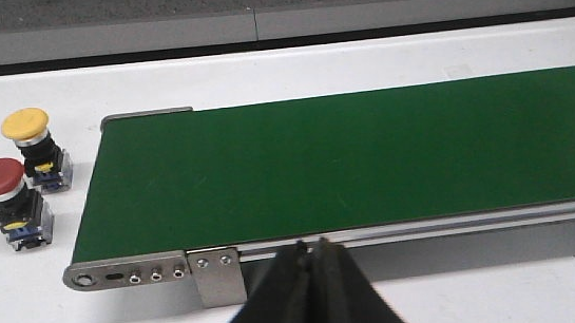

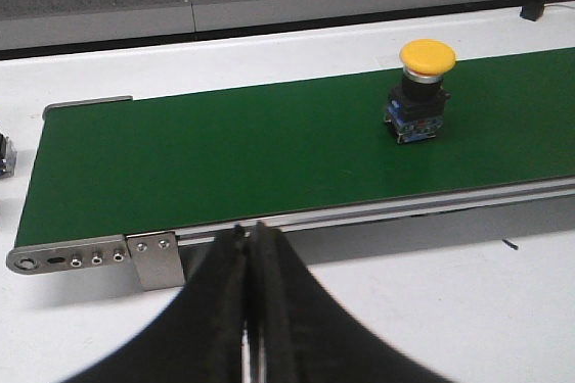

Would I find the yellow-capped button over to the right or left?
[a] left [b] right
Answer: [b] right
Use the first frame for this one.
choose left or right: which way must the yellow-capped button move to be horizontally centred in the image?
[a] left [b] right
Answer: [b] right
